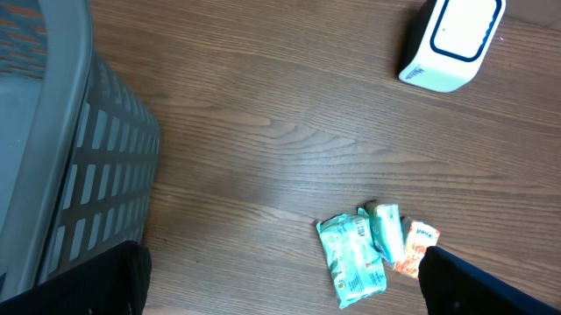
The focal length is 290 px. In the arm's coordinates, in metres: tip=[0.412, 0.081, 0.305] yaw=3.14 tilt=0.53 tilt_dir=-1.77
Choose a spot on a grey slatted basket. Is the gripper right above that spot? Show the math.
Grey slatted basket: at (61, 87)
Spot straight below the gripper: (255, 194)
Offset right in the image ≈ -0.099 m
Offset up in the image ≈ 0.068 m
Image right, in the arm's axes = (cos(yaw), sin(yaw)) = (cos(3.14), sin(3.14)) = (-1.000, 0.002)
Image up, in the arm's axes = (-sin(yaw), cos(yaw)) = (-0.002, -1.000)
Move = offset right × image right + offset up × image up = -0.099 × (-1.000, 0.002) + 0.068 × (-0.002, -1.000) = (0.099, -0.068) m
Goal = tip + move = (0.412, 0.081) + (0.099, -0.068) = (0.511, 0.013) m
Length of the move = √(0.099² + (-0.068)²) = 0.120 m
Lined up (within 0.02 m)? 0.120 ≥ 0.02, so no
